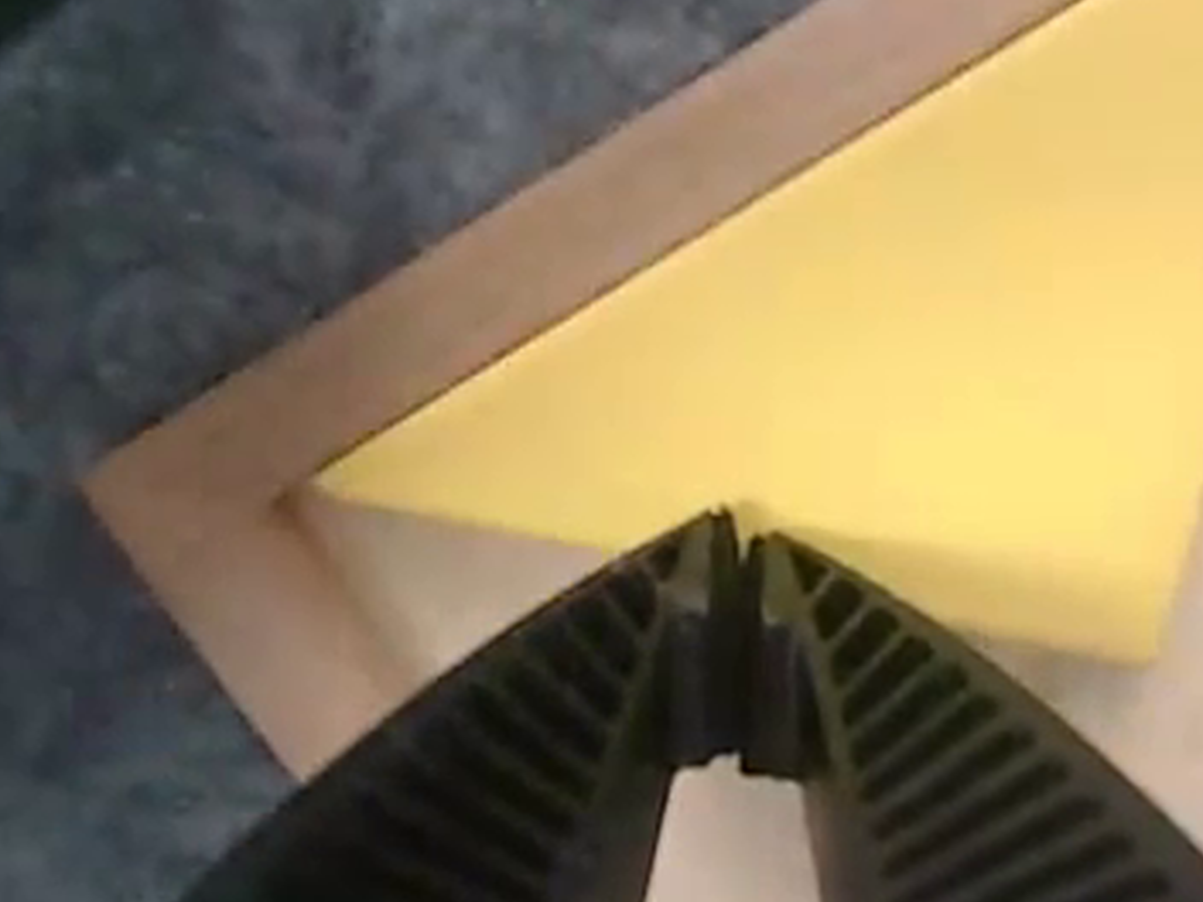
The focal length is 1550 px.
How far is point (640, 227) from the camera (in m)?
0.121
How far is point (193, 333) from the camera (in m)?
0.129
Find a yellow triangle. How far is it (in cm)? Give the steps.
Location: (951, 357)
Edge pixels: (851, 145), (1156, 639)
Span in pixels = √((1156 − 851)² + (639 − 145)²) = 581 px
Physical span ≈ 4.9 cm
Distance from the camera = focal length × physical span / span in pixels = 1550 × 4.9 / 581 = 13.1 cm
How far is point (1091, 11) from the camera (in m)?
0.120
